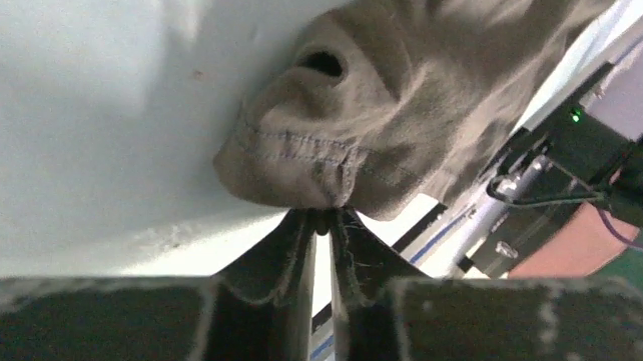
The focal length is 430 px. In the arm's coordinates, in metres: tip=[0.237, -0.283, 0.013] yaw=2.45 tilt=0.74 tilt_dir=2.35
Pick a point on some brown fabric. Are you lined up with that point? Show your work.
Brown fabric: at (379, 124)
Where the gripper would land if it went straight down: (311, 191)
Offset right in the picture ≈ 0.012 m
Offset up in the picture ≈ 0.041 m
Picture right, in the arm's axes = (cos(yaw), sin(yaw)) = (cos(2.45), sin(2.45)) = (-0.770, 0.638)
Picture up, in the arm's axes = (-sin(yaw), cos(yaw)) = (-0.638, -0.770)
Move = offset right × picture right + offset up × picture up = 0.012 × (-0.770, 0.638) + 0.041 × (-0.638, -0.770) = (-0.035, -0.024) m
Target = tip + move = (0.237, -0.283) + (-0.035, -0.024) = (0.202, -0.307) m
Distance to move = √((-0.035)² + (-0.024)²) = 0.042 m
Lined up (within 0.02 m)? 0.042 ≥ 0.02, so no
